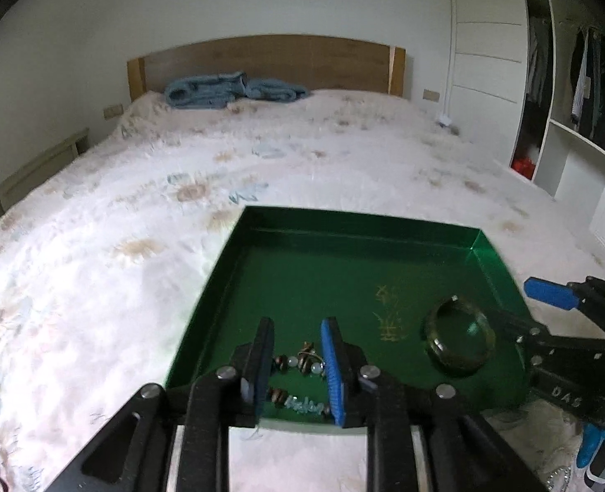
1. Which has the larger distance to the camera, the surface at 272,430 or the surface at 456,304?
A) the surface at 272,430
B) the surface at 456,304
B
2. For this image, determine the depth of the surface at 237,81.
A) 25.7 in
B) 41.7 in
B
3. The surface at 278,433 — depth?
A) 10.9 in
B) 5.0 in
B
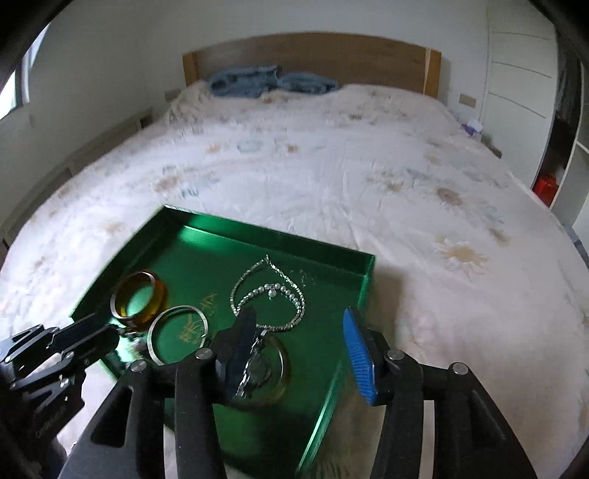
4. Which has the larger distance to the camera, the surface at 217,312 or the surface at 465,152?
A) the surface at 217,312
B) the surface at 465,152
B
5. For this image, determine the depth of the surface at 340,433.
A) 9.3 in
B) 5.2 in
B
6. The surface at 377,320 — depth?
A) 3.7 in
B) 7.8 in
B
